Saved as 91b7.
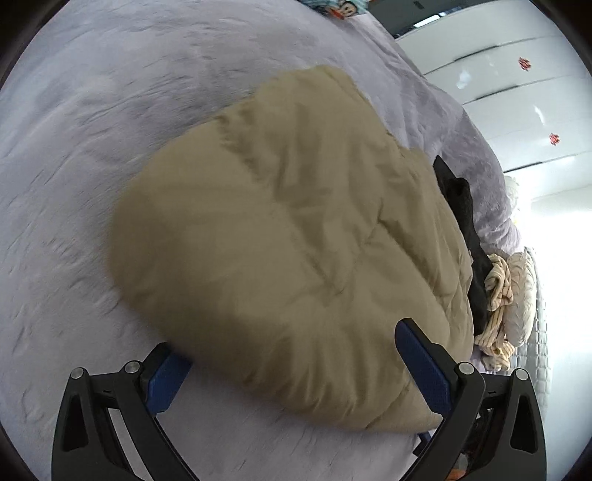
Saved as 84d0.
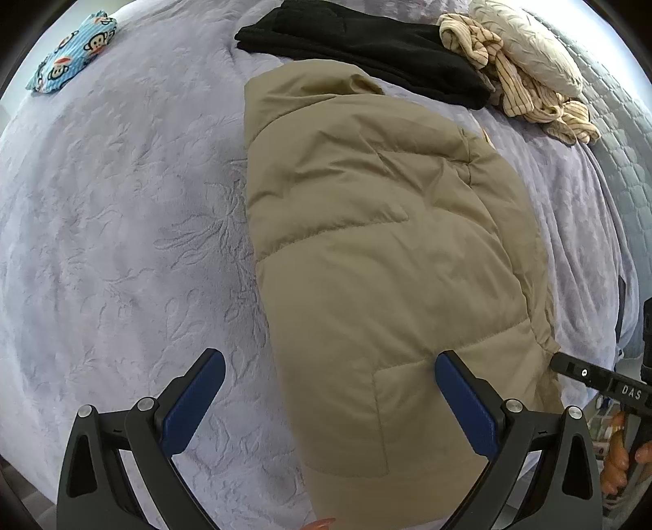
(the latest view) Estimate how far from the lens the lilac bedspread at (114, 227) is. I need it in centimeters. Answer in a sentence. The camera is separated from the lilac bedspread at (114, 227) by 18.9 cm.
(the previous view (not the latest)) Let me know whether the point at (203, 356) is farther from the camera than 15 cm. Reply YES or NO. NO
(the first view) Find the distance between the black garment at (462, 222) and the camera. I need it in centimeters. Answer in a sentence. Looking through the camera, the black garment at (462, 222) is about 41.1 cm away.
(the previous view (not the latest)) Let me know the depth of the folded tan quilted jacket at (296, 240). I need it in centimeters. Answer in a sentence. Looking through the camera, the folded tan quilted jacket at (296, 240) is about 10.8 cm away.
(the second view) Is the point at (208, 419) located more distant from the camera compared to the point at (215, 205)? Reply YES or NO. NO
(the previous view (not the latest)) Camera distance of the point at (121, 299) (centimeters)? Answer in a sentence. Measured from the camera, the point at (121, 299) is 7.6 cm away.
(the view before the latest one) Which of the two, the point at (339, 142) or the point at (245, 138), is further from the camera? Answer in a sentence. Between the point at (339, 142) and the point at (245, 138), the greater distance from the camera belongs to the point at (339, 142).
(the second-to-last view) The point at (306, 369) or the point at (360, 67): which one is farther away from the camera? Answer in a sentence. Between the point at (306, 369) and the point at (360, 67), the more distant from the lens is the point at (360, 67).
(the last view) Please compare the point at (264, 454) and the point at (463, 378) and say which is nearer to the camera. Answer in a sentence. Checking the point at (264, 454) against the point at (463, 378), the one with less depth is the point at (463, 378).
